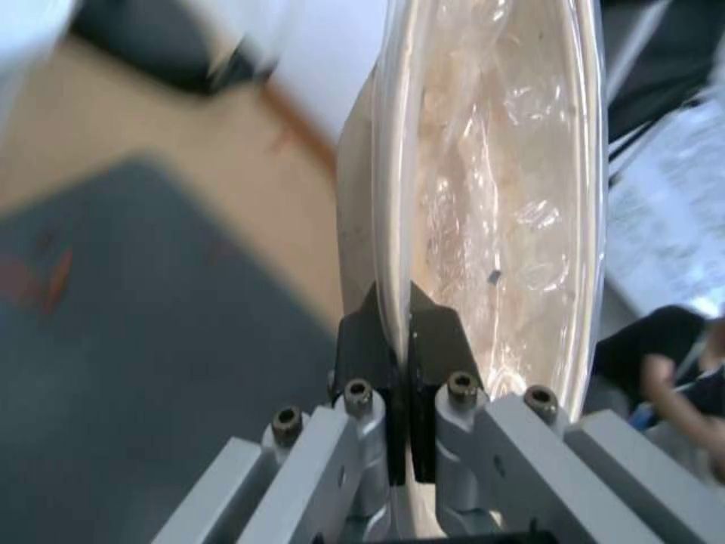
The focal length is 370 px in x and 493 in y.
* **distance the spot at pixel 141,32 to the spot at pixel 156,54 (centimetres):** 0.9
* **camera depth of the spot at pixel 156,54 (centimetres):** 15.9
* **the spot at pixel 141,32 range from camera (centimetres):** 15.7
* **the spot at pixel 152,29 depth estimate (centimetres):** 16.1
